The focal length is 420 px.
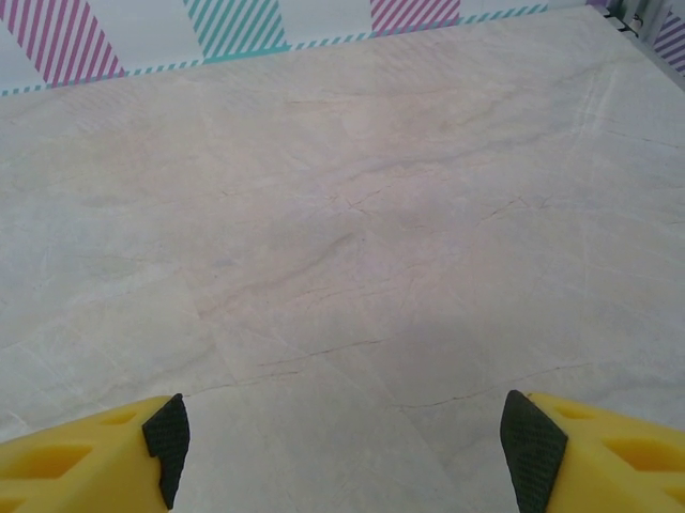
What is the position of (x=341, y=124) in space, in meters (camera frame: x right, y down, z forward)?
(0.003, -0.100, 0.315)

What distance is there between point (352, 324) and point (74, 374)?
0.467ft

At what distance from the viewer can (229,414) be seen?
188 millimetres

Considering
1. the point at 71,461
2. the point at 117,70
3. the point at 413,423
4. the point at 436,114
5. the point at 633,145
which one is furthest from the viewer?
the point at 117,70

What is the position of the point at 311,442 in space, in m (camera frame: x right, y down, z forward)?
(-0.011, 0.078, 0.176)

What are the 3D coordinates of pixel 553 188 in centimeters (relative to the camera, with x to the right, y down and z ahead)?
(12.8, -4.1, 24.8)

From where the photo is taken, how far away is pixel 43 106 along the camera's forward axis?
1.299 ft

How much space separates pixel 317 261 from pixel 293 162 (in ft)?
0.30

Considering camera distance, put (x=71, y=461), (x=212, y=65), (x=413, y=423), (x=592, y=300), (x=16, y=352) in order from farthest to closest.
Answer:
(x=212, y=65) → (x=16, y=352) → (x=592, y=300) → (x=413, y=423) → (x=71, y=461)

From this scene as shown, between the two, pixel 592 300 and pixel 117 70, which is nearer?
pixel 592 300

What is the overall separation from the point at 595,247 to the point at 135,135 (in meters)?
0.34

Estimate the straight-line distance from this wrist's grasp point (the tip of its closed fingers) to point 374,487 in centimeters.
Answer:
8.9

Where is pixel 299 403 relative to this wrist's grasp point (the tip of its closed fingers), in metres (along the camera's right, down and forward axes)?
(-0.019, 0.030, 0.094)

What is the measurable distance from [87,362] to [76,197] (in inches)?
5.69

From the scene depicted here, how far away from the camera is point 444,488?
159 millimetres

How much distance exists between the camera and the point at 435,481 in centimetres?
16.1

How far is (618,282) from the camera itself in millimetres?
205

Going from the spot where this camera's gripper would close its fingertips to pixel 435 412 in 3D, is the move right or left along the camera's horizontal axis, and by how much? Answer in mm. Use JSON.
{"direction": "right", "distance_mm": 40}

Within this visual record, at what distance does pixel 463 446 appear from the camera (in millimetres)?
168

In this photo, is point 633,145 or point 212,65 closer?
point 633,145

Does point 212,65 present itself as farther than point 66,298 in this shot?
Yes

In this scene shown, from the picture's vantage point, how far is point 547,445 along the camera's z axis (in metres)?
0.07

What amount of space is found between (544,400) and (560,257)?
0.514 feet

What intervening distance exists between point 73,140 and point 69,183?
0.197 feet

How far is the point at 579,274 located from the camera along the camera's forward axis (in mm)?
210

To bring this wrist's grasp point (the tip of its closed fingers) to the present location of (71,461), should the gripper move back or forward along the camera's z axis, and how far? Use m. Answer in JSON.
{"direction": "back", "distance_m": 0.024}

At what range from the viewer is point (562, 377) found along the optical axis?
0.18 metres
